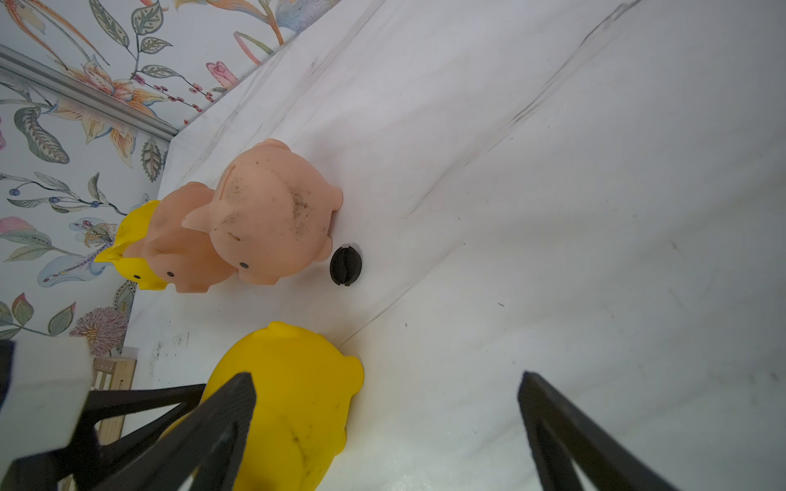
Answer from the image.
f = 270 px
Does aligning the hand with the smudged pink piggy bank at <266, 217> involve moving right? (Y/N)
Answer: N
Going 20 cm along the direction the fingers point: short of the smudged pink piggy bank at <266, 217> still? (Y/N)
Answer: N
